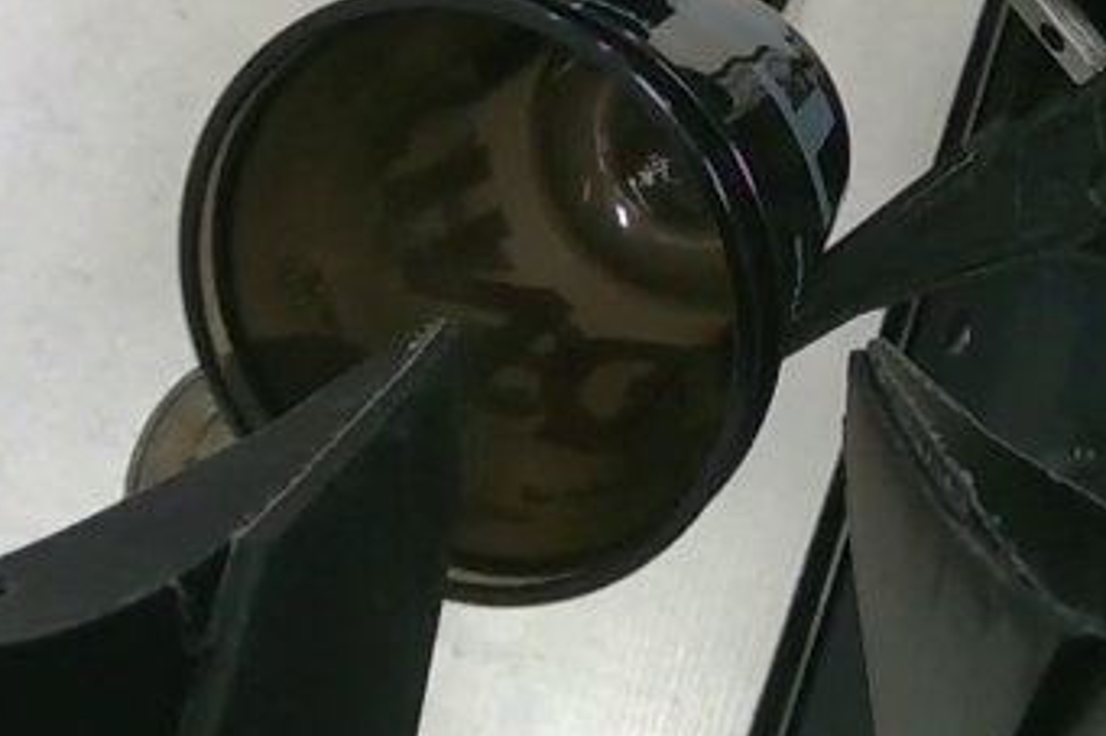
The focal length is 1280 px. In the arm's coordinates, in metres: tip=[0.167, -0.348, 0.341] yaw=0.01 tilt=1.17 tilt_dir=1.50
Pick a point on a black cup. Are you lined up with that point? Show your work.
Black cup: at (588, 176)
Where the gripper would land if lowered straight down: (599, 416)
Error right in the picture ≈ -0.002 m
Error up in the picture ≈ 0.043 m
Picture right, in the arm's axes = (cos(yaw), sin(yaw)) = (cos(0.01), sin(0.01)) = (1.000, 0.010)
Picture up, in the arm's axes = (-sin(yaw), cos(yaw)) = (-0.010, 1.000)
Move = error right × picture right + error up × picture up = -0.002 × (1.000, 0.010) + 0.043 × (-0.010, 1.000) = (-0.002, 0.043) m
Goal = tip + move = (0.167, -0.348) + (-0.002, 0.043) = (0.165, -0.305) m
Length of the move = √((-0.002)² + 0.043²) = 0.043 m
Lined up (within 0.02 m)? 0.043 ≥ 0.02, so no
